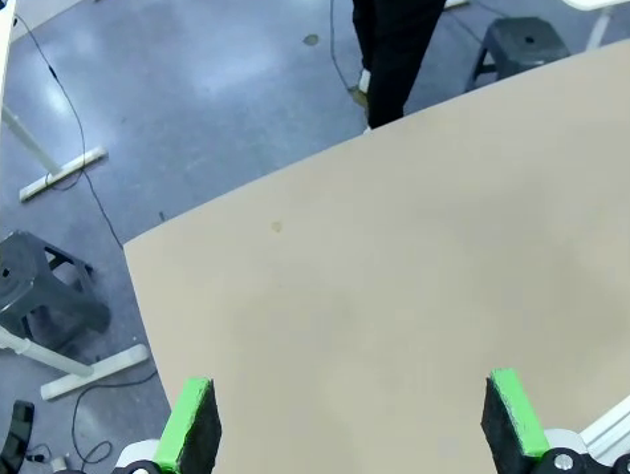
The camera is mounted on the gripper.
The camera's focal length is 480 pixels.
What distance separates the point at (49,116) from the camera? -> 2.303 m
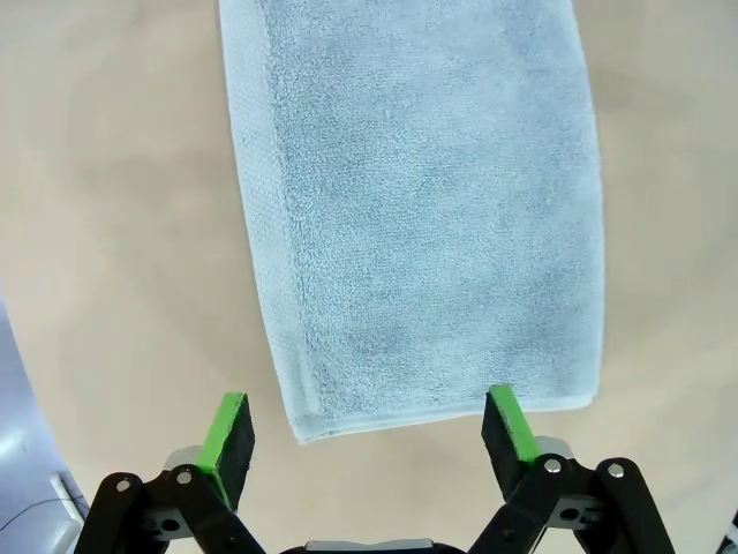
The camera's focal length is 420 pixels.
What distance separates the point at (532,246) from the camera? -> 0.197 m
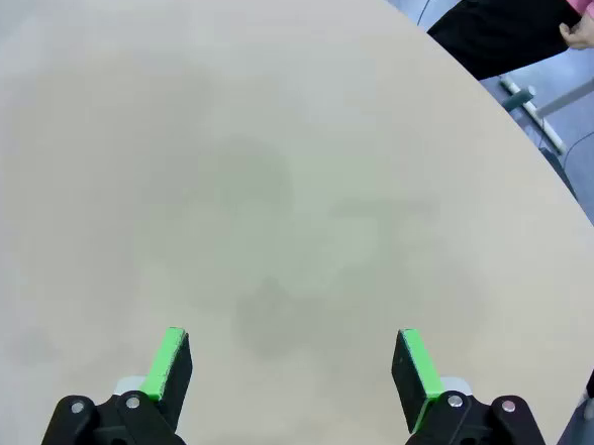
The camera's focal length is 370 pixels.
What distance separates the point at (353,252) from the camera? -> 0.275 m
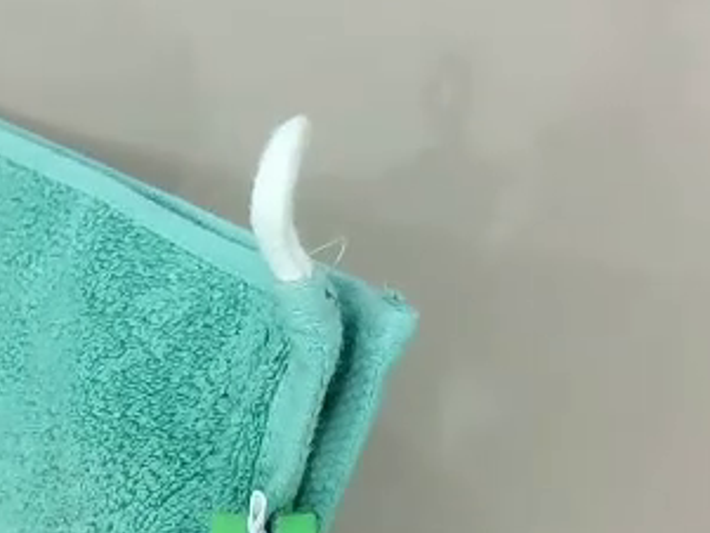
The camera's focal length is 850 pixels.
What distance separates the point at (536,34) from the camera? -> 0.272 m
